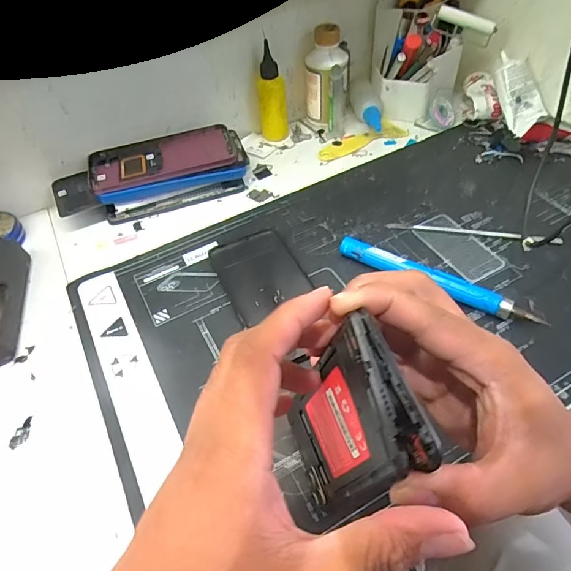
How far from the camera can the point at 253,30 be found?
1.734 feet

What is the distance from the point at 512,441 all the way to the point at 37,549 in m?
0.28

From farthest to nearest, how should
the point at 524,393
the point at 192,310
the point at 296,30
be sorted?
the point at 296,30 → the point at 192,310 → the point at 524,393

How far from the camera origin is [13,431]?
35.9 cm

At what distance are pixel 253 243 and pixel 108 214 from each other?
0.603 ft

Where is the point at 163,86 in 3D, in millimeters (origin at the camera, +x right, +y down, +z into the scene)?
(-148, -242, 537)

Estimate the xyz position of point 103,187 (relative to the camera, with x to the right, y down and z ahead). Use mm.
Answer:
(-203, -110, 493)

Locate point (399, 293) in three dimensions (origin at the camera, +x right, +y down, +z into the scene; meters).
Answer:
(0.053, 0.004, 0.206)

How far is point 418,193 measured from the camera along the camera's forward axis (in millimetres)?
507

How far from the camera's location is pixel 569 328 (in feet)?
1.24

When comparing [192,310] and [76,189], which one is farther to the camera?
[76,189]

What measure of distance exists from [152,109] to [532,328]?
48.1 centimetres

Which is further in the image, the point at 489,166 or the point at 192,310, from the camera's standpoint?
the point at 489,166

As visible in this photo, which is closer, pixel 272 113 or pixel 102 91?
pixel 102 91

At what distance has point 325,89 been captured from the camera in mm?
563

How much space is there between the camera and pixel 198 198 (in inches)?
20.86

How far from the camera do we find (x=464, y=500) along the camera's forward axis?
0.577ft

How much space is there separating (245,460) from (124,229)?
0.41 metres

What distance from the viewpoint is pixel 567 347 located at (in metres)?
0.37

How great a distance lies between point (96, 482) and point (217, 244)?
251mm

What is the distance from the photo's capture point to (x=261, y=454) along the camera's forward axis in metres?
0.17

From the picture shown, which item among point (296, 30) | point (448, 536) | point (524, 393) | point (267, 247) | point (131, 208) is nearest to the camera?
point (448, 536)

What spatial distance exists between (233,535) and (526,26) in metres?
0.65
